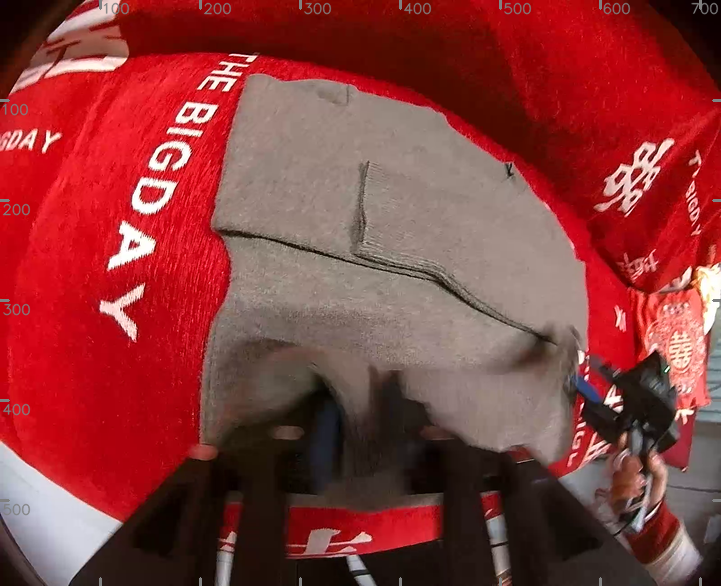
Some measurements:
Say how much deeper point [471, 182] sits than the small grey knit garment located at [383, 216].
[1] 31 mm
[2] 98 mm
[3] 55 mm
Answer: [3]
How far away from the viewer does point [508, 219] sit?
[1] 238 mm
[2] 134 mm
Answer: [1]
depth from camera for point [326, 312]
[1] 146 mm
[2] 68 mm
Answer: [1]
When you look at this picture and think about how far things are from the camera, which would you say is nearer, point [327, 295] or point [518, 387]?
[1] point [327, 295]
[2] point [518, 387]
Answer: [1]
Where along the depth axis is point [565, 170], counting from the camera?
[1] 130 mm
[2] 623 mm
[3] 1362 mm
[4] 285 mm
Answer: [4]
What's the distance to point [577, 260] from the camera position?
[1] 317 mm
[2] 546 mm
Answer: [1]
